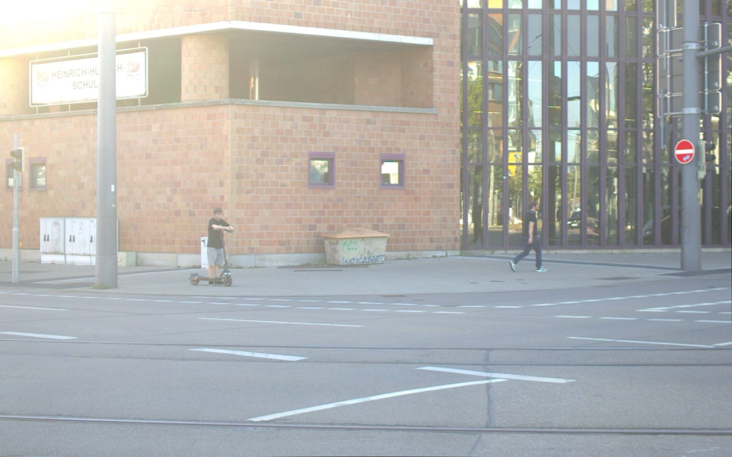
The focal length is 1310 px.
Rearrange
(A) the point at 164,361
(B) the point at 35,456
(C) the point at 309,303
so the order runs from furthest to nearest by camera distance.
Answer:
1. (C) the point at 309,303
2. (A) the point at 164,361
3. (B) the point at 35,456

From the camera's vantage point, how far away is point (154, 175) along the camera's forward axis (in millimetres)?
37193

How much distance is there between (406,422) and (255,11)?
88.5 ft

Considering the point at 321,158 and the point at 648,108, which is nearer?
the point at 321,158

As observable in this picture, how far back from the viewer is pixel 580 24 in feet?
131

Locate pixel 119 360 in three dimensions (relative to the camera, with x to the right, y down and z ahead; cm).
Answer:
(-244, 135, 1304)

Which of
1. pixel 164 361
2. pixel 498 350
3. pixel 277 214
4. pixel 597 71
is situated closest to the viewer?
pixel 164 361

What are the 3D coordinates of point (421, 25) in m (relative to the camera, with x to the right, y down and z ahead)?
(1.69, -5.73, 38.01)

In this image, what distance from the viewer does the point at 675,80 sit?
34596mm

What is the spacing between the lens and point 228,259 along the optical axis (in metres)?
28.8

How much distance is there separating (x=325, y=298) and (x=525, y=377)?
1243 cm

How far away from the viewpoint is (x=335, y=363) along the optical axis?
1279cm

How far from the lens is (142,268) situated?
34663 mm

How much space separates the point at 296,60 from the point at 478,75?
6548mm

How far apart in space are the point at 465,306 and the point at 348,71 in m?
20.5

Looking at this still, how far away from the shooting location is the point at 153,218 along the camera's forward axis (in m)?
37.3

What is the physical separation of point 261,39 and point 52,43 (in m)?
7.11

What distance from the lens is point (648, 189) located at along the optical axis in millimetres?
40426

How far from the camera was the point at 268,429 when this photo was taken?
9.00 meters

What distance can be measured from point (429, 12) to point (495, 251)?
7417 mm

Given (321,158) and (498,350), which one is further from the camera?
(321,158)

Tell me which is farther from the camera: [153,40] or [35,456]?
[153,40]

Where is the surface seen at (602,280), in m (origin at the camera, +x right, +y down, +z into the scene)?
(5.37, 1.26, 29.27)
